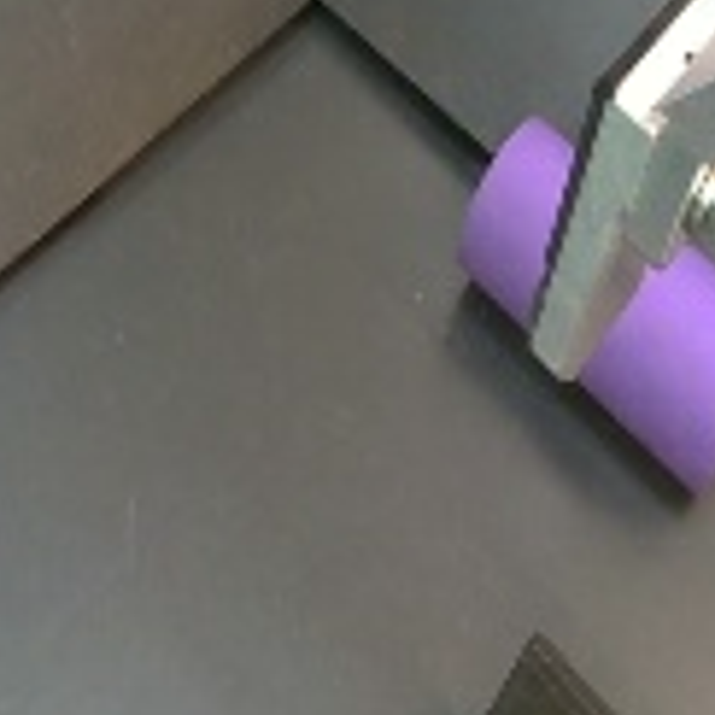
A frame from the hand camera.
Prompt: How much distance lies between the surface at (518, 14) and the surface at (442, 8), point to point in cm? Answer in JSON.
Response: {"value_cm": 3.2}

Prompt: ok so the surface at (694, 43) and the surface at (600, 559), which one is further away from the camera in this shot
Answer in JSON.
Response: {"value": "surface at (600, 559)"}

Prompt: The surface at (547, 594) — depth in cm? Answer in JSON.
Response: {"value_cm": 30.2}

Prompt: Range to the surface at (249, 208) in cm? Answer in JSON.
Response: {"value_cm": 35.9}

Prompt: Work out how far the surface at (518, 14) is from the camera's viewpoint. I need it in cm. Answer in JSON.
Response: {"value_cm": 35.9}

Prompt: How far back from the lens is the surface at (442, 8) in cm? Answer in JSON.
Response: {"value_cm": 37.3}

